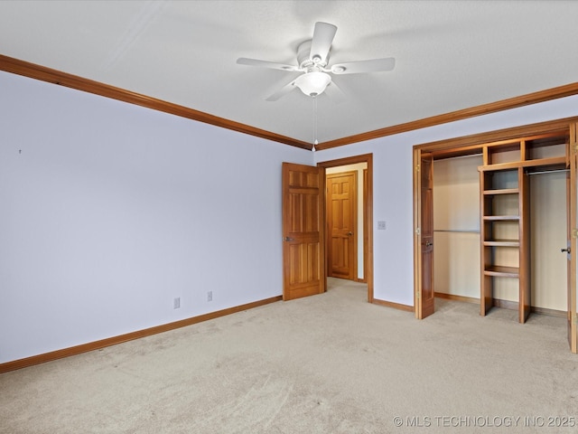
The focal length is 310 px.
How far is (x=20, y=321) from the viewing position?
2.52 m

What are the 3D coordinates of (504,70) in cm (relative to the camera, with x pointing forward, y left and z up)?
(263, -185, 125)

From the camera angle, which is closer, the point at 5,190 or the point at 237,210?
the point at 5,190

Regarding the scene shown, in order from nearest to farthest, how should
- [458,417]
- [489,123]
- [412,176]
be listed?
1. [458,417]
2. [489,123]
3. [412,176]

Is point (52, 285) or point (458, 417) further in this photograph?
point (52, 285)

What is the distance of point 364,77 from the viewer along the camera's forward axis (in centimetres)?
275

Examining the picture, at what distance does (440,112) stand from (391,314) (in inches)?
101

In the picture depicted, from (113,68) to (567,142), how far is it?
15.4 feet

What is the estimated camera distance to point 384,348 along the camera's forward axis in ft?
9.55

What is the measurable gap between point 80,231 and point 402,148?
3.88 meters

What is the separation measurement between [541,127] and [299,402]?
3485mm

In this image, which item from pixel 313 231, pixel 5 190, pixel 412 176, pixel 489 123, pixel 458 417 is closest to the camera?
pixel 458 417

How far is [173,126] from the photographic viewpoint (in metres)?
3.47

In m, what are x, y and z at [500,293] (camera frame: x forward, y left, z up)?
(4.32, -2.99, -1.08)

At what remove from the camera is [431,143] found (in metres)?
3.88

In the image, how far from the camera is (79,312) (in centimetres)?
280

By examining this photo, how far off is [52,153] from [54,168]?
0.13m

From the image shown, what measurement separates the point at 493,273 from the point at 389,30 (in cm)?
328

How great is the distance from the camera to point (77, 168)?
281 cm

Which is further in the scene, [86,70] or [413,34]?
[86,70]

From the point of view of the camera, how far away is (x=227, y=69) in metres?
2.61

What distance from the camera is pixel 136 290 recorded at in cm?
317

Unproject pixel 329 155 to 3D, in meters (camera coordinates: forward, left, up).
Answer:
(5.06, -0.66, 1.02)
